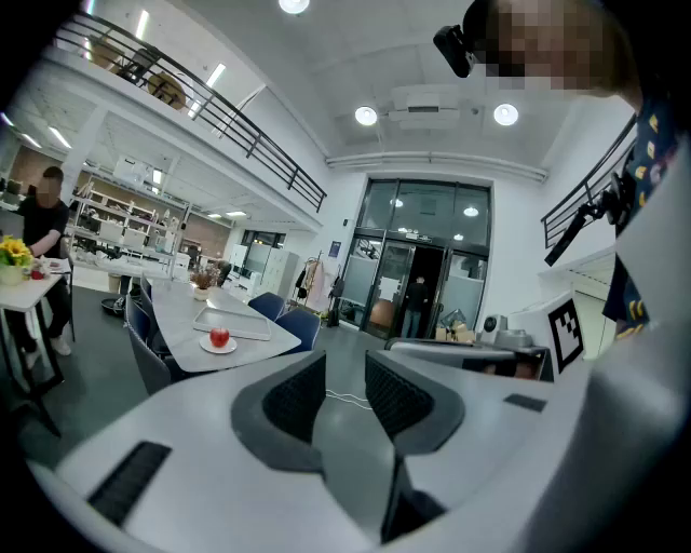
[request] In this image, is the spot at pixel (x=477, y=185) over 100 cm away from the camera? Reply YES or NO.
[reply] YES
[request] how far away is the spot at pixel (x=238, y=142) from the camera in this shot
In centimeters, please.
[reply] 225.4 cm
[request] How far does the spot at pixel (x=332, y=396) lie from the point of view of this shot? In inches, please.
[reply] 53.9 in
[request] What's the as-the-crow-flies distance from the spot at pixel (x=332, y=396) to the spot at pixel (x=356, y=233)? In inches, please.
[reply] 154.4 in
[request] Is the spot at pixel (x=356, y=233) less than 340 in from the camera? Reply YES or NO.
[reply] YES
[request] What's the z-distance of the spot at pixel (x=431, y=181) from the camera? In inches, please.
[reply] 153.4 in
